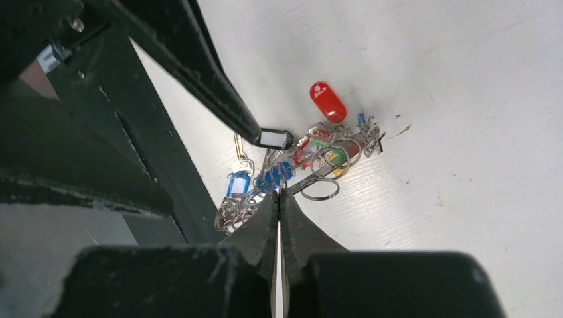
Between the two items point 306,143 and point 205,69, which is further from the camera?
point 306,143

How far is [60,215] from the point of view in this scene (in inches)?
15.43

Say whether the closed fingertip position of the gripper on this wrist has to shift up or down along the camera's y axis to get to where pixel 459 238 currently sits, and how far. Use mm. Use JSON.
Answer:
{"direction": "down", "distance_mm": 65}

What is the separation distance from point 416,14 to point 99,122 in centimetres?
37.9

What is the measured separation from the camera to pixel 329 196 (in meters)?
0.322

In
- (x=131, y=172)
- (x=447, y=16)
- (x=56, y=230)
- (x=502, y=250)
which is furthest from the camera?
(x=56, y=230)

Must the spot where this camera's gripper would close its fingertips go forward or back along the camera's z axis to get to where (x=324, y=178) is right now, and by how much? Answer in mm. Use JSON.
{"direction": "forward", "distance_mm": 167}

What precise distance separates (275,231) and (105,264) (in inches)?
2.54

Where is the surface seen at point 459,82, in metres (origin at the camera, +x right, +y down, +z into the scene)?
(0.175, -0.078, 0.280)

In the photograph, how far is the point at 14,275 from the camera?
42.4 centimetres

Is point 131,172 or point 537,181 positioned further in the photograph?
point 537,181

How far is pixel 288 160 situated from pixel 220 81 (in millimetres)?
224

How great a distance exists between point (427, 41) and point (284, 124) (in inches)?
6.47

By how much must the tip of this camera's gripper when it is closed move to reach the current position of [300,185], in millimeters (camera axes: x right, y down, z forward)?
(22, 9, 172)

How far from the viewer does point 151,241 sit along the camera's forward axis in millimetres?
372

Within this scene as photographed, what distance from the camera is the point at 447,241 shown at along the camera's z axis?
0.308 meters

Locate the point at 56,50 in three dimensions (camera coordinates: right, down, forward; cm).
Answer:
(-27.6, -13.7, 34.8)

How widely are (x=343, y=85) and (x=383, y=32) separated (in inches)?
2.49

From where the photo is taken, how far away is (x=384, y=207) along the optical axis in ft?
1.031

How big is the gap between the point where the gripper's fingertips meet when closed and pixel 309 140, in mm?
168

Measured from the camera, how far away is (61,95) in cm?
35.8

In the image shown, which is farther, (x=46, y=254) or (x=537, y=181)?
(x=46, y=254)

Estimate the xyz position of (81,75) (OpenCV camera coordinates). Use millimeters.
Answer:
(-245, -105, 347)

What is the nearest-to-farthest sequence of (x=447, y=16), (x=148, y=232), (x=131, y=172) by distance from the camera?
(x=131, y=172) → (x=447, y=16) → (x=148, y=232)

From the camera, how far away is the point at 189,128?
0.336m

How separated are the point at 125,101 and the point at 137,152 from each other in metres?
0.062

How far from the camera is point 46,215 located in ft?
1.299
